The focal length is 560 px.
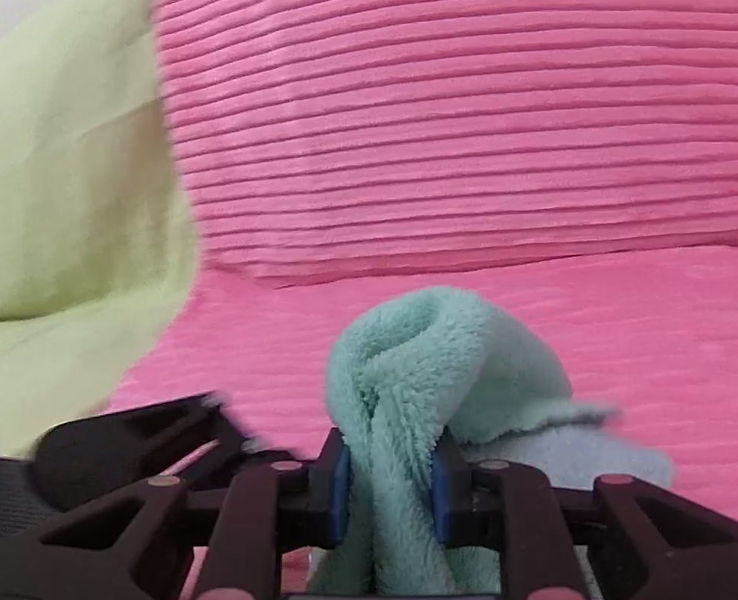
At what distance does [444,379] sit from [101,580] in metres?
0.088

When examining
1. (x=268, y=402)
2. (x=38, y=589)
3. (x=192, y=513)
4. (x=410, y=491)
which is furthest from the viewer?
(x=268, y=402)

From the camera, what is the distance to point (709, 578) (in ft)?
0.172

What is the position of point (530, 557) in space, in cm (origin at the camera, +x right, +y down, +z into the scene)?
(2.0, 3.2, 6.4)

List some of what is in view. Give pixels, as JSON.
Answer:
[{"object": "pink ribbed cushion", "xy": [554, 71]}]

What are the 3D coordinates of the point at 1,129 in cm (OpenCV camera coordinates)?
(-45.8, -21.5, 57.8)

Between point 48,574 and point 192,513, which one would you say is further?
point 192,513

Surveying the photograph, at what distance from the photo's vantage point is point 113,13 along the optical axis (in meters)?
0.556

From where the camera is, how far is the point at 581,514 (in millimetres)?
83

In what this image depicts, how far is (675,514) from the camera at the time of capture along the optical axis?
0.073m

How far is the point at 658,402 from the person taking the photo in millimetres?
282

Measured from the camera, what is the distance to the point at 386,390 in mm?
127

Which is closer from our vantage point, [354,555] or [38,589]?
[38,589]

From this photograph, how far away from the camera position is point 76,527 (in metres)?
0.071

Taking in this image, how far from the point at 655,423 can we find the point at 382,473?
8.26 inches

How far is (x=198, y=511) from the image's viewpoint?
84 mm

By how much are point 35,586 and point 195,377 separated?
0.374 m

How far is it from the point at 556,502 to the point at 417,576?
0.037 m
